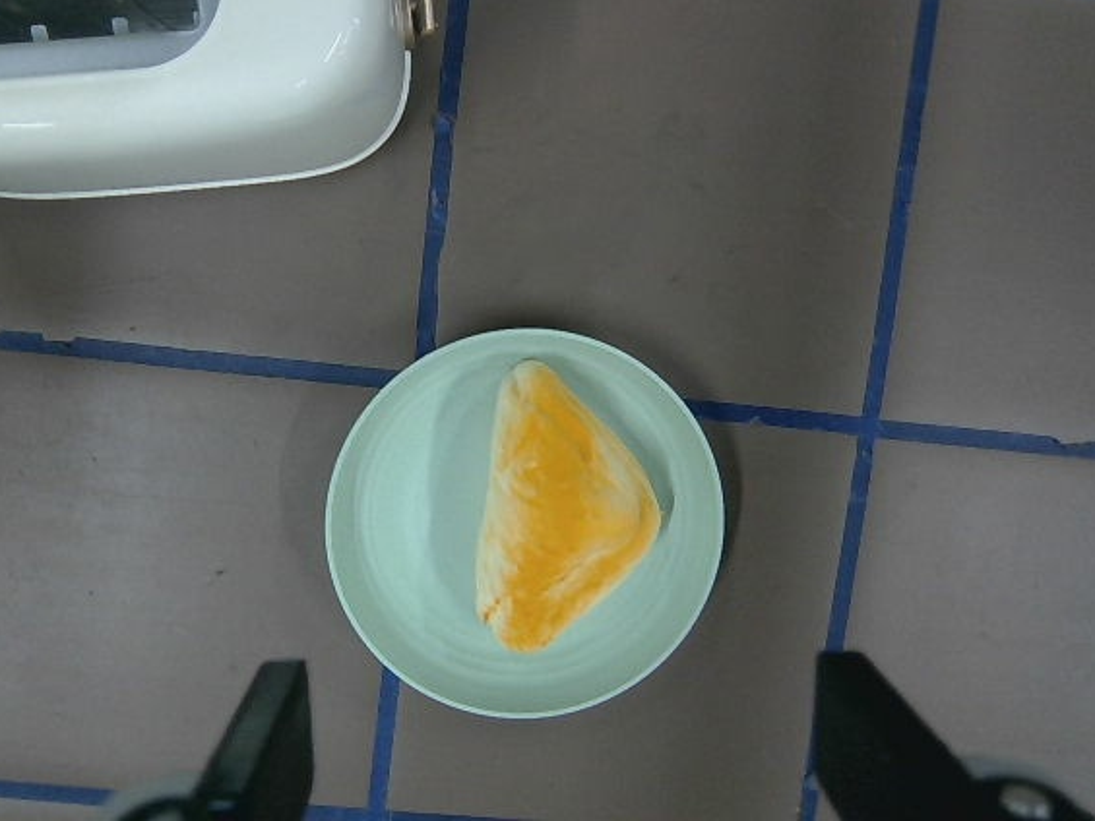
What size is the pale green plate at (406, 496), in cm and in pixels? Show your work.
True span ≈ 20.0 cm
Edge pixels: (326, 522), (721, 522)
Span in the image = 721 − 326 = 395 px
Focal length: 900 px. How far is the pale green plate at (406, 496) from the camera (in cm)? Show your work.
Distance = focal length × true span / span in the image = 900 × 20.0 / 395 = 45.6 cm
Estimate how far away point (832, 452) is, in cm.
47.7
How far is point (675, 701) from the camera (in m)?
0.487
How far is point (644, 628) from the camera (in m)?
0.469
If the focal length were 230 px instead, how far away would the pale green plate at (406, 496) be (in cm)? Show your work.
Distance = focal length × true span / span in the image = 230 × 20.0 / 395 = 11.6 cm
